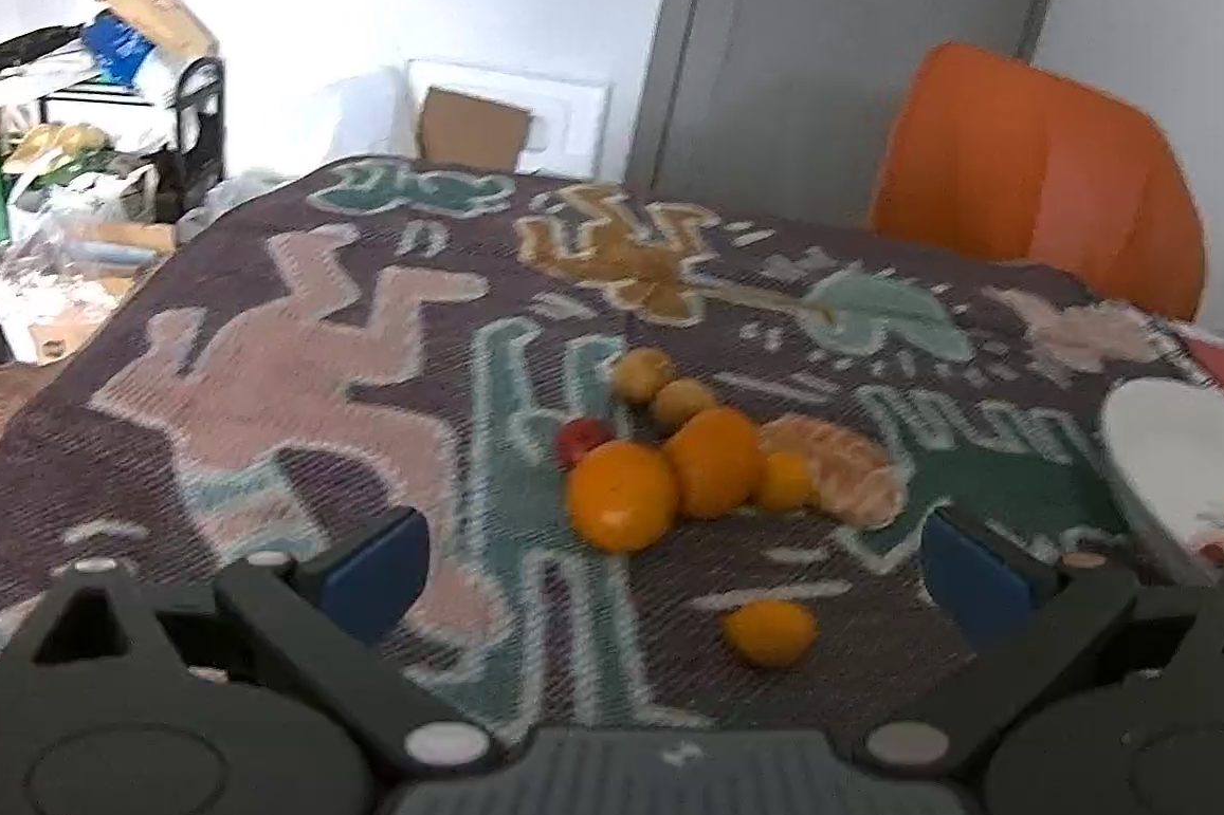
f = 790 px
The z-distance from the camera to the white plate is thirty-nine centimetres.
In reality, the orange at [621, 492] is four centimetres wide.
The distance of the red fruit at [580, 434] from the peeled citrus at [785, 482] is about eight centimetres.
Out of the patterned cloth at [380, 334] and the peeled citrus at [785, 482], the one further from the camera is the patterned cloth.
The range from the camera to the red fruit is thirty centimetres.
Between the white plate at [1185, 449] and the patterned cloth at [380, 334], the distance is forty-five centimetres.
